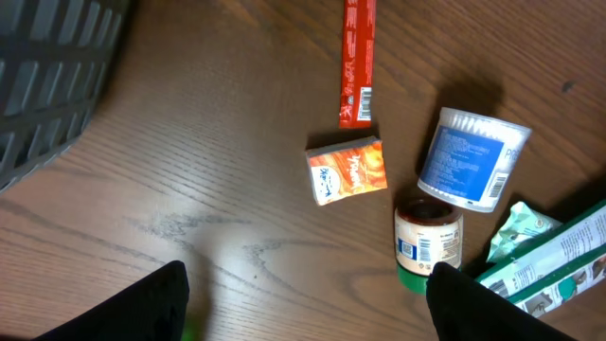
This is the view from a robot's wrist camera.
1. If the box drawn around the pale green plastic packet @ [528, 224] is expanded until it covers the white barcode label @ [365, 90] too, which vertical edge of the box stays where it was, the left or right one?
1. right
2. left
1
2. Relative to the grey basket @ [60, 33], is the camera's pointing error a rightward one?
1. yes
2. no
1
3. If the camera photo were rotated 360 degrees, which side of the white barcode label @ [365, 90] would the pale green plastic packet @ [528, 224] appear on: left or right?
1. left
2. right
2
